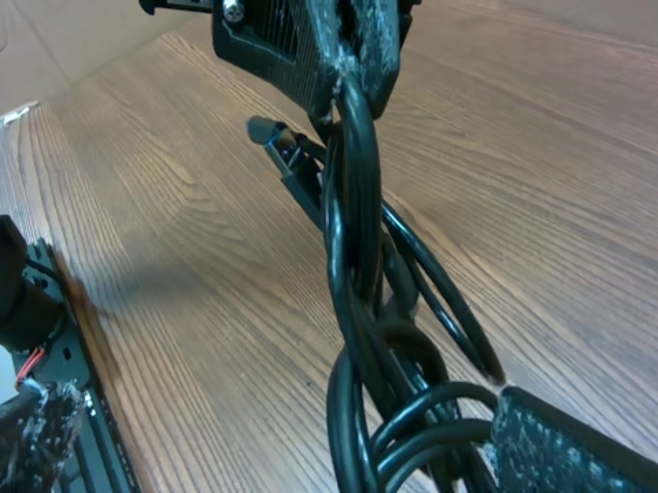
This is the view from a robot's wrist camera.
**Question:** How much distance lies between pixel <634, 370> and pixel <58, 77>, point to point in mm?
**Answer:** I get 956mm.

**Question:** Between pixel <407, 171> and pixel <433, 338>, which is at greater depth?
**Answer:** Pixel <407, 171>, by depth.

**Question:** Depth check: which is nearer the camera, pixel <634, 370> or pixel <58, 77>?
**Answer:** Pixel <634, 370>.

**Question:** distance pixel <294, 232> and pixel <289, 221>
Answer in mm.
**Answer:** That's roughly 18mm.

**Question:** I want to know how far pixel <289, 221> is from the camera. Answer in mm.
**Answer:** Looks like 511mm.

